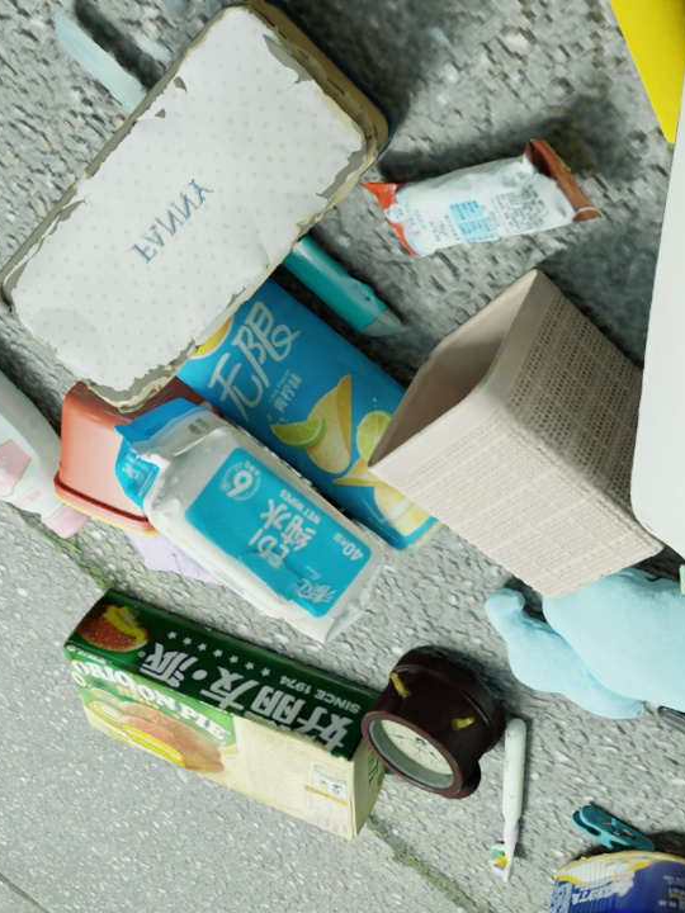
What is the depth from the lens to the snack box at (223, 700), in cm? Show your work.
Edge pixels: (65, 640), (383, 775)
True size across the view: about 25.8 cm
Apparent size = sqrt((383 - 65)^2 + (775 - 640)^2) = 345 px
Focal length: about 1160 px
Distance from the camera = focal length * true size / apparent size = 1160 * 25.8 / 345 = 86.7 cm
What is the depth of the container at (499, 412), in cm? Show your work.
Edge pixels: (438, 343), (652, 557)
True size across the view: about 13.5 cm
Apparent size = sqrt((652 - 438)^2 + (557 - 343)^2) = 303 px
Distance from the camera = focal length * true size / apparent size = 1160 * 13.5 / 303 = 51.7 cm
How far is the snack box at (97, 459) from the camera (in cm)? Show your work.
Edge pixels: (155, 395), (154, 533)
True size across the view: about 7.8 cm
Apparent size = sqrt((155 - 154)^2 + (533 - 395)^2) = 138 px
Distance from the camera = focal length * true size / apparent size = 1160 * 7.8 / 138 = 65.6 cm
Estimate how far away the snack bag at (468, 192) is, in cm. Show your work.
Edge pixels: (388, 223), (573, 176)
True size across the view: about 7.9 cm
Apparent size = sqrt((573 - 388)^2 + (223 - 176)^2) = 191 px
Distance from the camera = focal length * true size / apparent size = 1160 * 7.9 / 191 = 48.0 cm
